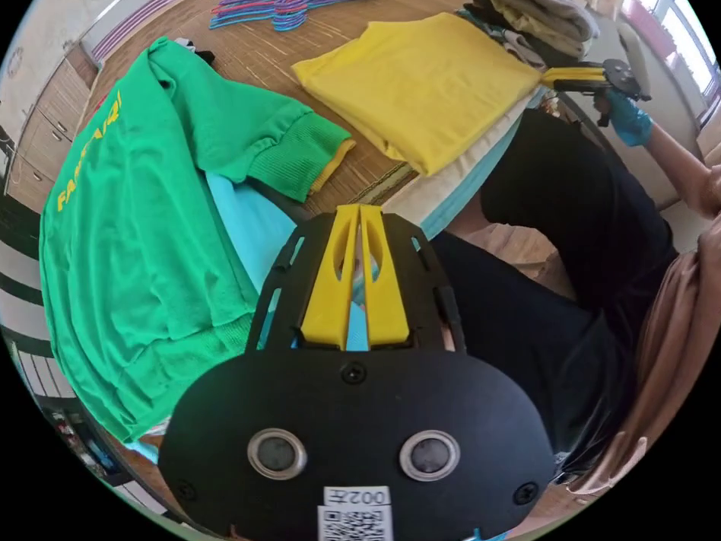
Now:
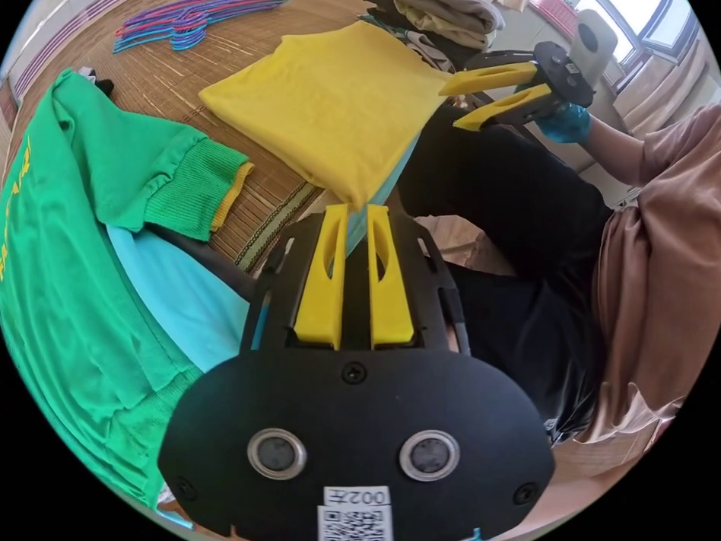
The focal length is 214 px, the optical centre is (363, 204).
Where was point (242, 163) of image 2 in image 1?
[345, 139]
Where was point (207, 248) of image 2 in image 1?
[299, 208]
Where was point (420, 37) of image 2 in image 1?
[518, 38]
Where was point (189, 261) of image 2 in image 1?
[284, 216]
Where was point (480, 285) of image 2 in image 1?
[543, 300]
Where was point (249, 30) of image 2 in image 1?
[349, 17]
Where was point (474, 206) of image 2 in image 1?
[553, 221]
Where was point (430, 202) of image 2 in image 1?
[510, 208]
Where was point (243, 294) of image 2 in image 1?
hidden
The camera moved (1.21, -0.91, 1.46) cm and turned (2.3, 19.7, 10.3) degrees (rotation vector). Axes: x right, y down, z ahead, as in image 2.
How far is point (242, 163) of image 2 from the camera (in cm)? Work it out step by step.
Match in image 1: (345, 139)
Lens distortion: too large to triangulate
Estimated depth ≈ 17.3 cm
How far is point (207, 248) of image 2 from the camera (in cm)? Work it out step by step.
Match in image 1: (299, 208)
Lens distortion: too large to triangulate
Estimated depth ≈ 14.1 cm
